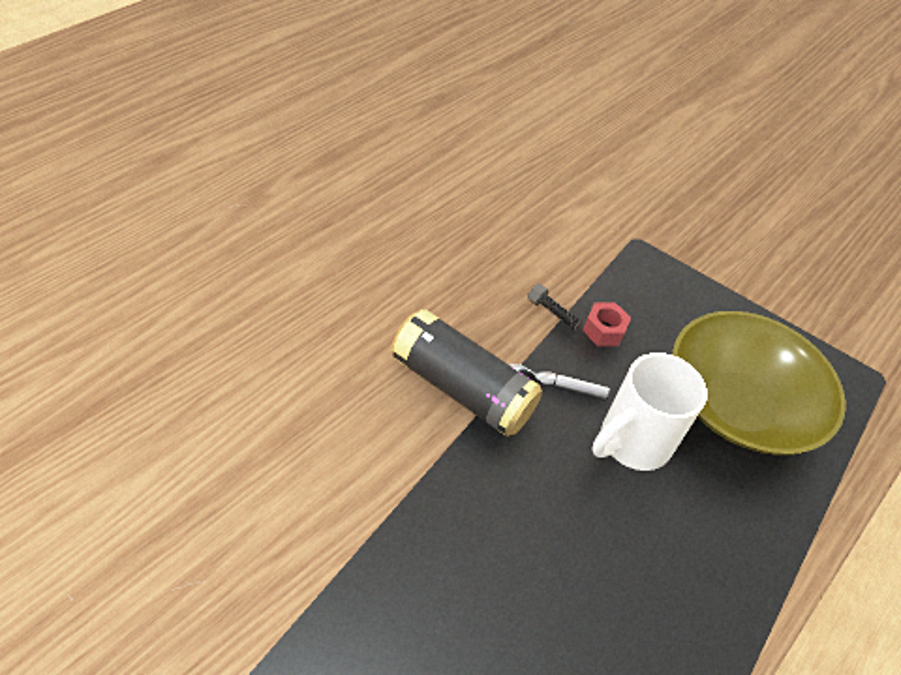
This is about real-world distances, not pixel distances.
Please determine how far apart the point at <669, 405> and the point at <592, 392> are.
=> 0.070 meters
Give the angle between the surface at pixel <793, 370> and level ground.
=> 39°
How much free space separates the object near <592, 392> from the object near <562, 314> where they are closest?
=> 0.061 meters
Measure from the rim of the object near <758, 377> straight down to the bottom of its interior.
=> 0.038 meters
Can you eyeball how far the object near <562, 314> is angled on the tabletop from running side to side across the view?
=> 44°
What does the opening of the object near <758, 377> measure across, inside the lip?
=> 0.154 meters
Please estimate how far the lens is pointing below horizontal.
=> 50°
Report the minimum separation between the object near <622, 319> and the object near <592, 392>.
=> 0.055 meters
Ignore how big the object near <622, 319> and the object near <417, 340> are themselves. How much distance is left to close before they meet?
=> 0.108 meters
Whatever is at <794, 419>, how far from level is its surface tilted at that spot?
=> 33°
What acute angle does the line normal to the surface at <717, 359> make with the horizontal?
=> 58°
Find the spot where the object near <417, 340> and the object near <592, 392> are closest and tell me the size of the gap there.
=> 0.014 meters
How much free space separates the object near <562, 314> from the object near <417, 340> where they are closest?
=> 0.103 meters
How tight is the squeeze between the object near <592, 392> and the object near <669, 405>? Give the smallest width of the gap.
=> 0.012 meters
